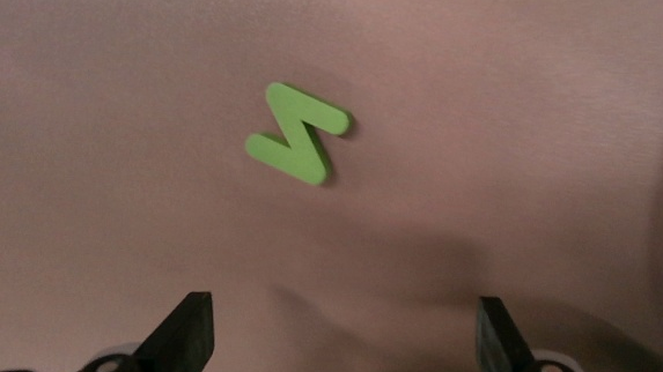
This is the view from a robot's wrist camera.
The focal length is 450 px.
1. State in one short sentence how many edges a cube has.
A cube has 12 edges.
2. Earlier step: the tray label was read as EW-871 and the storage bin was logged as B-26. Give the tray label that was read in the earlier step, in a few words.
EW-871
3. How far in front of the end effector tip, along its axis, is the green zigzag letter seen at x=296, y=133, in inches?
Around 0.6 inches
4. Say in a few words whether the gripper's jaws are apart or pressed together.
apart, not touching
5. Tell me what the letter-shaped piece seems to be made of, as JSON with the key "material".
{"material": "foam or plastic"}
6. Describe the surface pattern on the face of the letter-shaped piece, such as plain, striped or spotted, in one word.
plain
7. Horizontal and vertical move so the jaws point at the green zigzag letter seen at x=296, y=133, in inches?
0.8 inches to the left; 2.6 inches up
